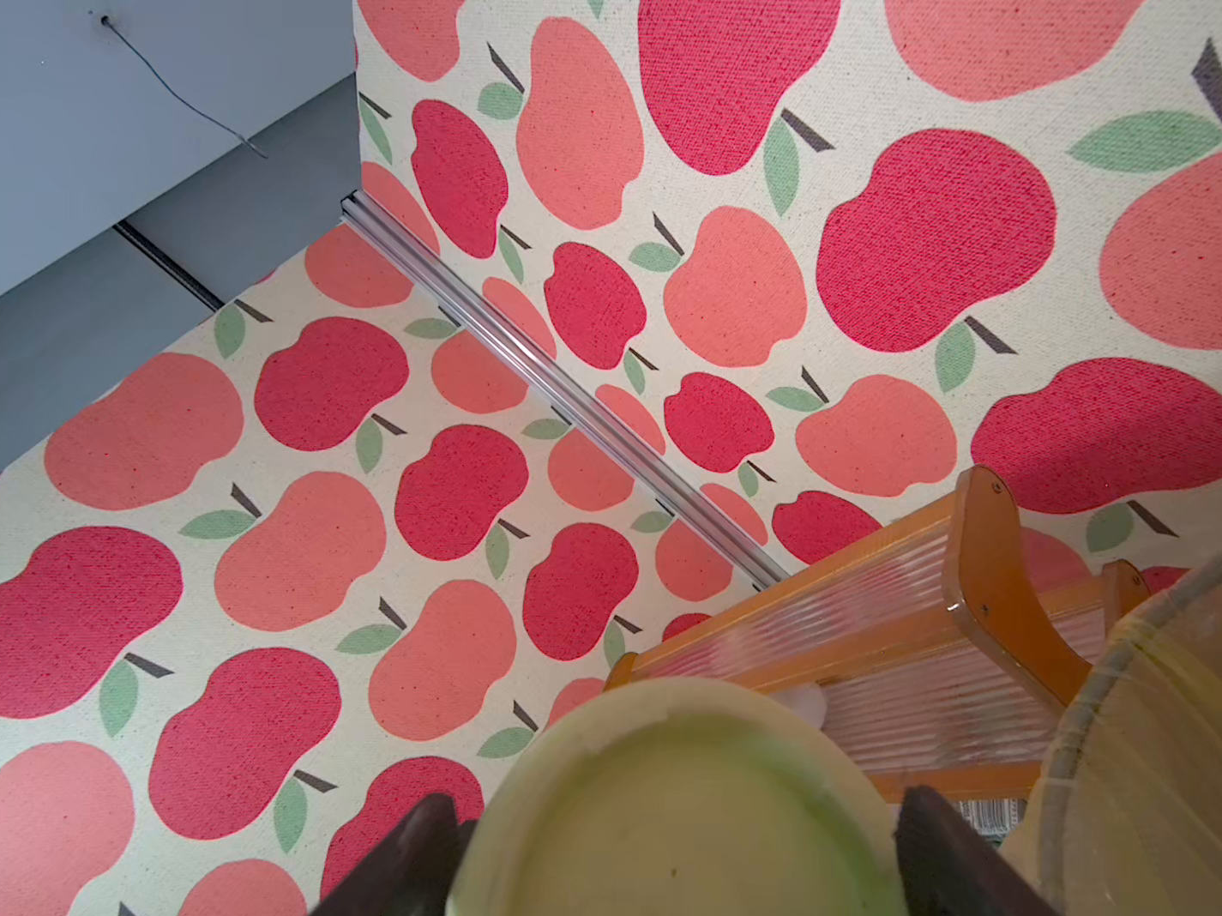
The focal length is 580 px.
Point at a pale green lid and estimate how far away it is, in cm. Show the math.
Position in the image: (680, 881)
Endpoints: (466, 854), (893, 854)
Size in the image = 893 - 466 = 427 px
True size ≈ 6.6 cm
Depth = focal length × true size / size in the image = 580 × 6.6 / 427 = 9.0 cm
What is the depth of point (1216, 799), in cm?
22.6
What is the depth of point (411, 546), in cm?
73.7
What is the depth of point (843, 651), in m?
0.360
